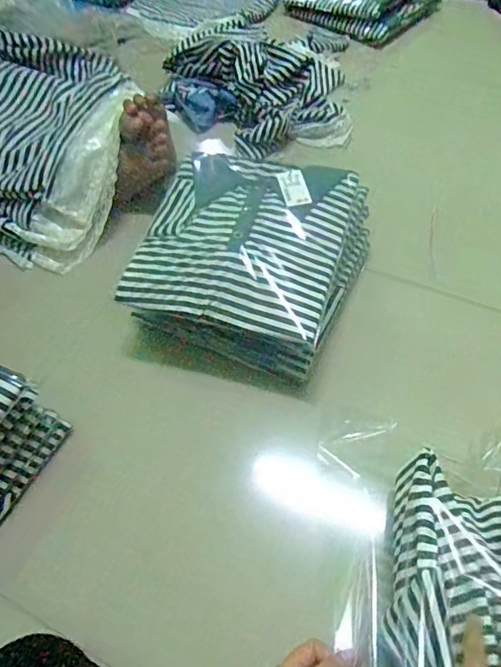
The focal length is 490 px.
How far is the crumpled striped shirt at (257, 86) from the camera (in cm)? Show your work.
Edge pixels: (164, 69), (348, 116)
Actual size: about 38.8 cm
Size in pixels = sqrt((348 - 164)^2 + (116 - 69)^2) = 190 px
Depth = focal length * actual size / size in pixels = 490 * 38.8 / 190 = 100.1 cm
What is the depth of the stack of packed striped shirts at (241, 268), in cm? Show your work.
Edge pixels: (155, 213), (351, 289)
Actual size: about 30.2 cm
Size in pixels = sqrt((351 - 155)^2 + (289 - 213)^2) = 210 px
Depth = focal length * actual size / size in pixels = 490 * 30.2 / 210 = 70.5 cm
